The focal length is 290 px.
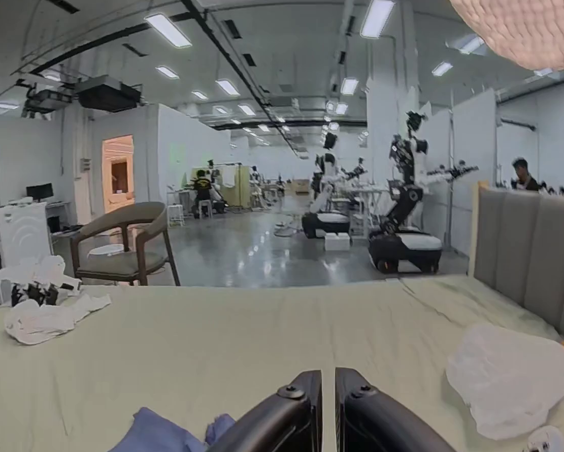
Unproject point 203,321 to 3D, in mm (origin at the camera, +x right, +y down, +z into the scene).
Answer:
(-229, 264, 775)

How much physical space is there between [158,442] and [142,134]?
770.4cm

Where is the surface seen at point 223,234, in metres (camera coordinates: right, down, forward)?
(-1.043, 0.135, 5.097)

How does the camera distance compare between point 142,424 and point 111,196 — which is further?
point 111,196

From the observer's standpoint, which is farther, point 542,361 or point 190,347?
point 190,347

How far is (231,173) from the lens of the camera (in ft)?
24.38

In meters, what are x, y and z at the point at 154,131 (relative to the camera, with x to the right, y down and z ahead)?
(-3.257, -2.348, 6.661)

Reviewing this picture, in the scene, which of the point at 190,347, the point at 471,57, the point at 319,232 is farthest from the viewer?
the point at 471,57

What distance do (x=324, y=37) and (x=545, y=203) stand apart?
7427 mm

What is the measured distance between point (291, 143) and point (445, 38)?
492.5 centimetres

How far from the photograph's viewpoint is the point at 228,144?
303.67 inches

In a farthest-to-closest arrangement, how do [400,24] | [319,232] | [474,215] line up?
1. [400,24]
2. [319,232]
3. [474,215]

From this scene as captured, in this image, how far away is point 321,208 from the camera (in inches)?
169.30

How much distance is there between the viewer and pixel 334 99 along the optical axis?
7473 mm

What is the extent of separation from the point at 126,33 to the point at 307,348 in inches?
227.17

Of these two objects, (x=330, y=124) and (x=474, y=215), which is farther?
(x=330, y=124)

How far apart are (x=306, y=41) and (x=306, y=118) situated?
2.19 m

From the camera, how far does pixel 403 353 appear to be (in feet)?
1.80

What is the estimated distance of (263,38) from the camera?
6589 millimetres

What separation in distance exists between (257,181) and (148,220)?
575.5cm

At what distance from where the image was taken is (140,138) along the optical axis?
675.5cm

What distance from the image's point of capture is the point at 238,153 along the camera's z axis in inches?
304.93

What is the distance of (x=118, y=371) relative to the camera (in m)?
0.53
